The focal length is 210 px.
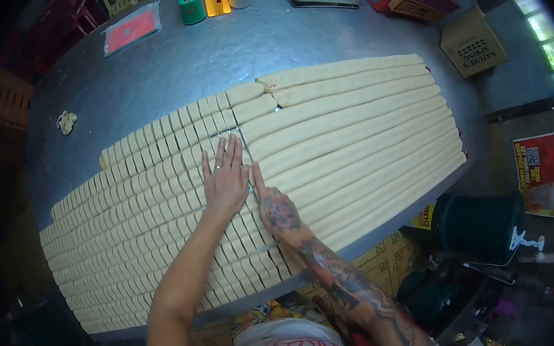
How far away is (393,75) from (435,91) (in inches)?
10.22

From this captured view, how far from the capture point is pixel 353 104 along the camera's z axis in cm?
55.3

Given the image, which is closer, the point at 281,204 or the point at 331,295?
the point at 331,295

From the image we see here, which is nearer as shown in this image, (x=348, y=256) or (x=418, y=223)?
(x=348, y=256)

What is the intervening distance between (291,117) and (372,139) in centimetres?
24.9

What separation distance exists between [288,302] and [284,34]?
920 mm

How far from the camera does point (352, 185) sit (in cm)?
53.1

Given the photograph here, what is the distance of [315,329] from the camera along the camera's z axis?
402mm

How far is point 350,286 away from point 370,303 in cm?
5.1

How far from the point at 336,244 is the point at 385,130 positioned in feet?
1.225

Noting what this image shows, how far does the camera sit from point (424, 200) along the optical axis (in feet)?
1.925

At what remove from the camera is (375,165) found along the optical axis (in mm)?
544

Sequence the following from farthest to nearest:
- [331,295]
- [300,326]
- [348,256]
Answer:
[348,256]
[300,326]
[331,295]

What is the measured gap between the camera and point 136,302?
40.1 cm

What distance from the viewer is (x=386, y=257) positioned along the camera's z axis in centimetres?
135.9

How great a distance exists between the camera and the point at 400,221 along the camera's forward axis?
0.564 meters

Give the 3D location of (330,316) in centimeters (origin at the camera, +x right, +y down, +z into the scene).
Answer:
(17.0, 45.9, 52.1)

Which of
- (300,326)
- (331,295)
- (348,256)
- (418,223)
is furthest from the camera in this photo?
(418,223)

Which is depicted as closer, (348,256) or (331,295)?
(331,295)

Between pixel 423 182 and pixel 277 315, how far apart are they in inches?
25.29

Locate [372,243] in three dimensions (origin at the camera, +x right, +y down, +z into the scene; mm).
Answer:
(294, 215, 551)

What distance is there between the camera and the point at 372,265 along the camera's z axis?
52.87 inches

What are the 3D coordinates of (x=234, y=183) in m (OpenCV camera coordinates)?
(-0.095, 0.022, 0.456)
